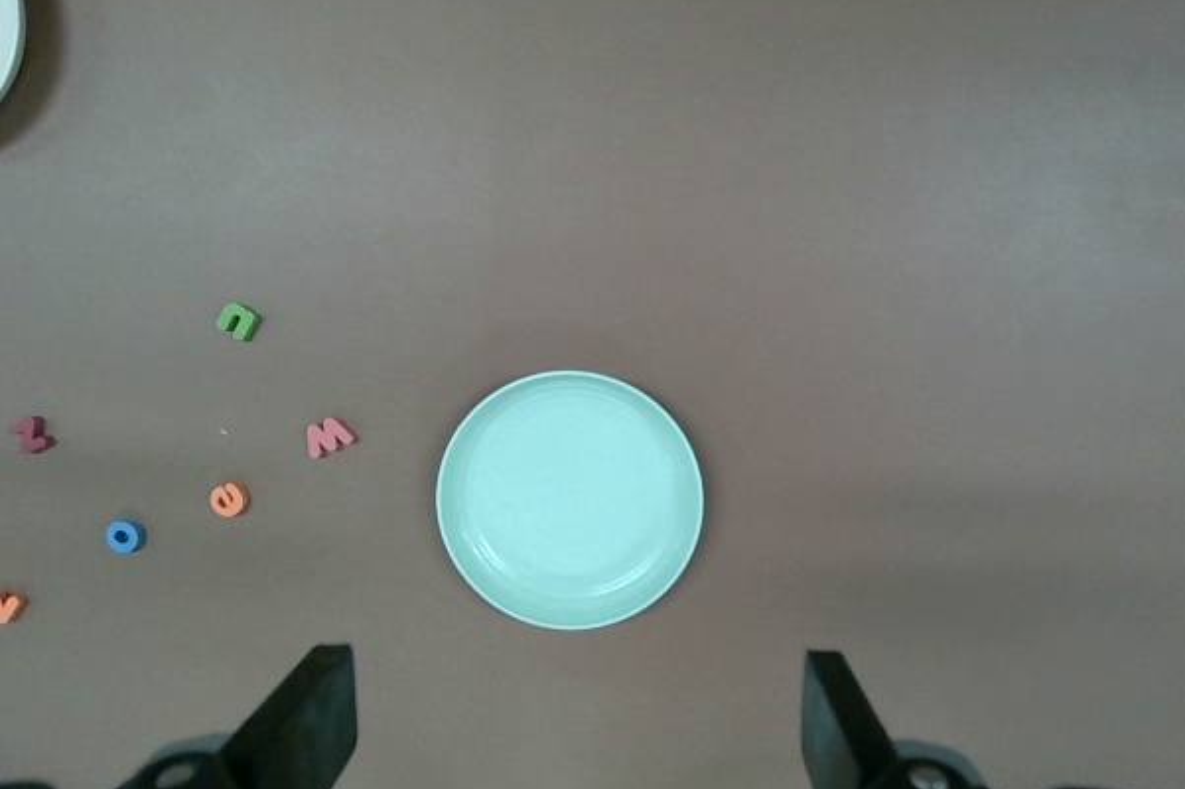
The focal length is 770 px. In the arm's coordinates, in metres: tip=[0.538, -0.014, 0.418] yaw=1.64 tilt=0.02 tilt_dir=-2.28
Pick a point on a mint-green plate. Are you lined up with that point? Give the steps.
Mint-green plate: pixel (572, 503)
Spot straight below the gripper: (622, 412)
Error right in the image ≈ -0.040 m
Error up in the image ≈ -0.070 m
Image right, in the arm's axes = (cos(yaw), sin(yaw)) = (cos(1.64), sin(1.64)) = (-0.069, 0.998)
Image up, in the arm's axes = (-sin(yaw), cos(yaw)) = (-0.998, -0.069)
Move = error right × image right + error up × image up = -0.040 × (-0.069, 0.998) + (-0.070) × (-0.998, -0.069) = (0.073, -0.035) m
Goal = tip + move = (0.538, -0.014) + (0.073, -0.035) = (0.611, -0.049) m
Distance to move = √(0.073² + (-0.035)²) = 0.081 m
Lined up (within 0.02 m)? 0.081 ≥ 0.02, so no
